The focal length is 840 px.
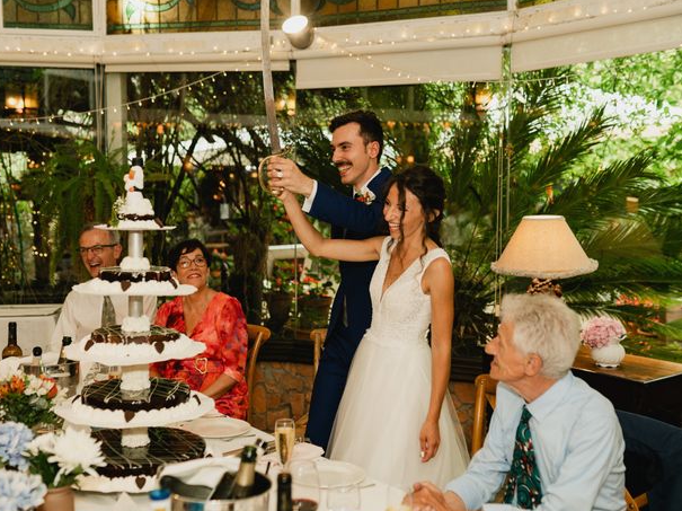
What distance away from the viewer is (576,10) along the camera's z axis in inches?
164

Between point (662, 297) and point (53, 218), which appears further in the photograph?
point (53, 218)

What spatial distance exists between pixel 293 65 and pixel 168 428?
3278 millimetres

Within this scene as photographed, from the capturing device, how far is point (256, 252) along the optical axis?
5464 mm

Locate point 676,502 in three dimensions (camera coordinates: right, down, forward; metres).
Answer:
(0.81, 0.60, 2.04)

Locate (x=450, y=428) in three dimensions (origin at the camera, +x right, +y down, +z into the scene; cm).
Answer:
(39, 62, 303)

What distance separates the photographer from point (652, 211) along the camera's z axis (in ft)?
13.6

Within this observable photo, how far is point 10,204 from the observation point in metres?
5.43

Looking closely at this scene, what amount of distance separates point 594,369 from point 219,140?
2.88 m

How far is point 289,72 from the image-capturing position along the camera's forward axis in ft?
17.3

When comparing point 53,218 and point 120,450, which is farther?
point 53,218

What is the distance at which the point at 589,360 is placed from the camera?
389 centimetres

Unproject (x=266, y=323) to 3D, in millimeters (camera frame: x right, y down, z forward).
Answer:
(-484, 440, 5502)

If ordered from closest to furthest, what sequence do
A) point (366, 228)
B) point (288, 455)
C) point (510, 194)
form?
point (288, 455) → point (366, 228) → point (510, 194)

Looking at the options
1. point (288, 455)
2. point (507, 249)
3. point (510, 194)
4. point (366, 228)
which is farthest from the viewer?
point (510, 194)

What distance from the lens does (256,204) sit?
17.8ft

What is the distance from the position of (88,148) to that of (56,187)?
0.34 meters

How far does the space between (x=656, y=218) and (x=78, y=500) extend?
3.11 m

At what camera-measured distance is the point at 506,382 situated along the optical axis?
2102 millimetres

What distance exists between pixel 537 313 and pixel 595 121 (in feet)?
8.64

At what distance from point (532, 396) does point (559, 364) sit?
0.41 feet

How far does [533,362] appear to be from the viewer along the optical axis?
6.62 feet
